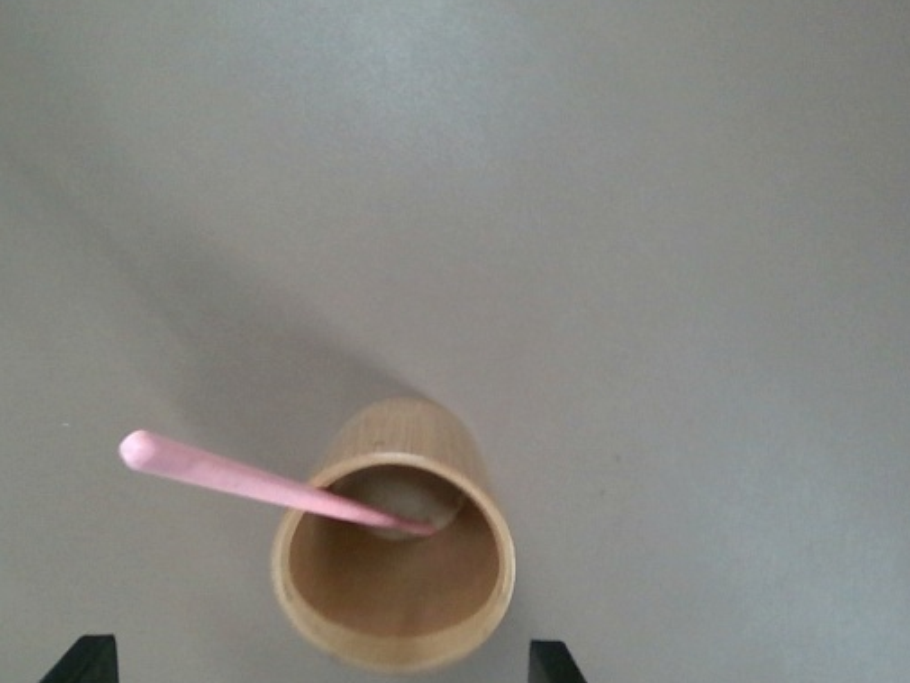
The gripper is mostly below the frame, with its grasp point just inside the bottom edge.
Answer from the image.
Give me the side offset to the cup, measured from the fingertips. I need it in cm. A rough figure will do. -> 2 cm right.
